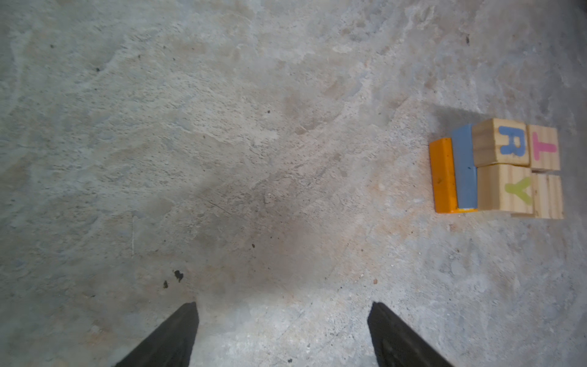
> From the camera, how far is the blue block seen at (465,172), in centimeters? Answer None if you can't see it.
15.9
> Any cubes in view?
Yep
> How far is the orange block seen at (442,178) from where the picture was taken, in centimeters? Answer None if you can't see it.
17.0
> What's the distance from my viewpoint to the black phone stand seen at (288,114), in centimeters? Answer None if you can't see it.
None
